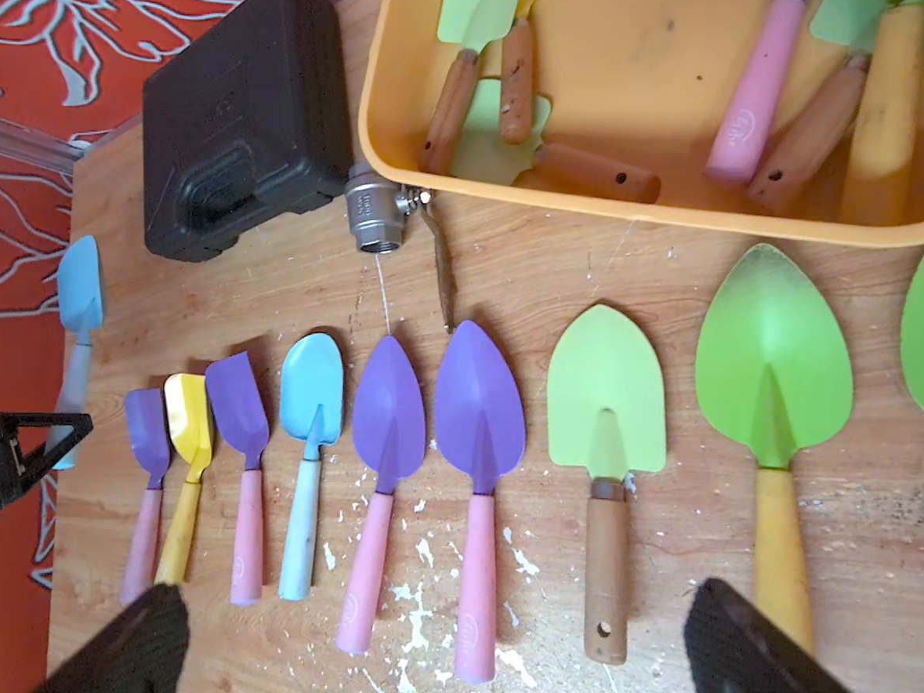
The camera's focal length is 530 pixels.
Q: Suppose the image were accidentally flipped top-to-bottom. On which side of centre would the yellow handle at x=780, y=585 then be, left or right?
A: Right
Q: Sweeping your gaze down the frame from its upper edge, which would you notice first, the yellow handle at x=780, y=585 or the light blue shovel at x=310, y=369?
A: The light blue shovel
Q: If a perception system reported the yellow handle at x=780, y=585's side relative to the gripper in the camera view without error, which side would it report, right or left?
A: Right
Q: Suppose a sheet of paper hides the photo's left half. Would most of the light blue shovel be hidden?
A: Yes
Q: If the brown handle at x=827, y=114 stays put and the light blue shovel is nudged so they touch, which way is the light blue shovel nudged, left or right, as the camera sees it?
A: Right
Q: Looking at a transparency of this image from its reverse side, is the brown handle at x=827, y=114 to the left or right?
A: Left
